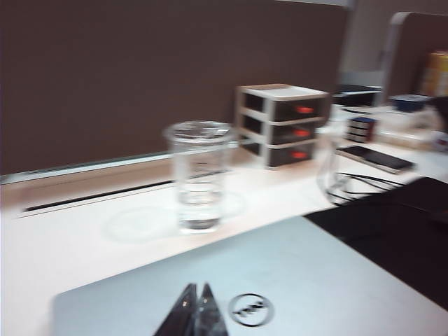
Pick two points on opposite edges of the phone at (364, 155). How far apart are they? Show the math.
True span: about 16.7 cm
Edge pixels: (340, 148), (408, 169)
Span in the image = sqrt((408 - 340)^2 + (169 - 148)^2) = 71 px
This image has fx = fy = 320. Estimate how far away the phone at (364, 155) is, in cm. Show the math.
Depth = focal length * true span / span in the image = 320 * 16.7 / 71 = 75.3 cm
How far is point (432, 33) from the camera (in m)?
0.986
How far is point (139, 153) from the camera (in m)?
0.698
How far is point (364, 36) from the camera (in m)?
1.201
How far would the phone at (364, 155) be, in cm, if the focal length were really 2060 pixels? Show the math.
Depth = focal length * true span / span in the image = 2060 * 16.7 / 71 = 484.5 cm
